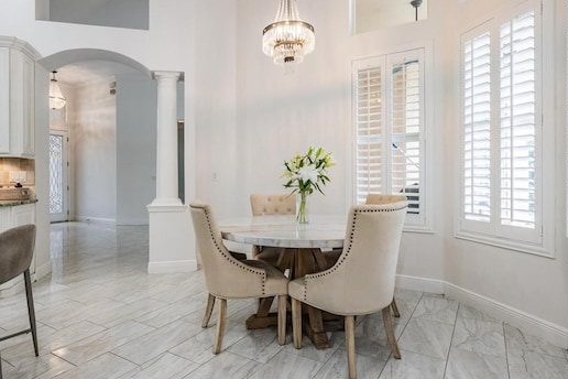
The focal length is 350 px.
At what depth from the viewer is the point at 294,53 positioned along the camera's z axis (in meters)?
3.22

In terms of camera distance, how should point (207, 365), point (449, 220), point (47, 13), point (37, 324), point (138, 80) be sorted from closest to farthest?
point (207, 365) < point (37, 324) < point (449, 220) < point (47, 13) < point (138, 80)

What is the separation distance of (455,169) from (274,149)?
2.13 metres

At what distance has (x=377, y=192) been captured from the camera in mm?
3834

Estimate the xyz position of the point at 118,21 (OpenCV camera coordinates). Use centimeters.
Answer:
(-267, -271, 548)

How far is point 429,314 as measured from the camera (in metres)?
3.06

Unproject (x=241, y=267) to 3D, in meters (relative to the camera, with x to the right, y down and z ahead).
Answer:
(-0.28, 0.51, 2.31)

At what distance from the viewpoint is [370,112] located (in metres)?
3.86

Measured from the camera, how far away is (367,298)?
2067 mm

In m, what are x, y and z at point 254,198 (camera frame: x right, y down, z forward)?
(-0.31, 0.10, 3.69)

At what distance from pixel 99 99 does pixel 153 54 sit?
5544 mm

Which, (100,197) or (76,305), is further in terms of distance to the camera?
(100,197)

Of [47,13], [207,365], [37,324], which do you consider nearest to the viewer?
[207,365]

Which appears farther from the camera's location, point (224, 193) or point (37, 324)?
point (224, 193)

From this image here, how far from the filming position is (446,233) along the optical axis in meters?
3.53

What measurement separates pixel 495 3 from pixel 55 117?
9535mm

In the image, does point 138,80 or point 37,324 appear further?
point 138,80

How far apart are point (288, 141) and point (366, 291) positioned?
272 centimetres

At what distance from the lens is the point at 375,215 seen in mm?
1952

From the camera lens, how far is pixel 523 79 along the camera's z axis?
8.89ft

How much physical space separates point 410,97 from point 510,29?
39.4 inches

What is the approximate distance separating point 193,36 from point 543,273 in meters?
4.23

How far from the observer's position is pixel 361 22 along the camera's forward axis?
401cm
